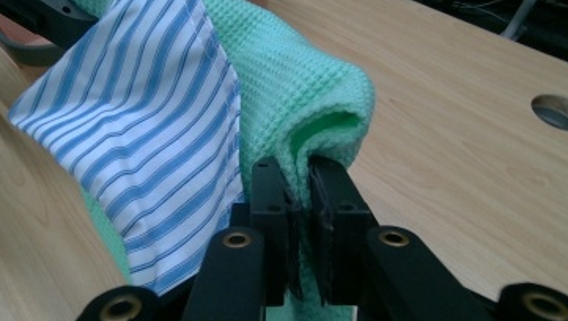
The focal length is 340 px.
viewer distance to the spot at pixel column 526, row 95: 0.35 metres
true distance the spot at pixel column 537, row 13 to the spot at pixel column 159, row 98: 2.07 metres
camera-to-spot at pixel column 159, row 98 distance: 0.13 metres
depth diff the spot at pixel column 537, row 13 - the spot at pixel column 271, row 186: 1.57 metres
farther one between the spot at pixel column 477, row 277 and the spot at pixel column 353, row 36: the spot at pixel column 353, row 36
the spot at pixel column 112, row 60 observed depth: 0.13 metres
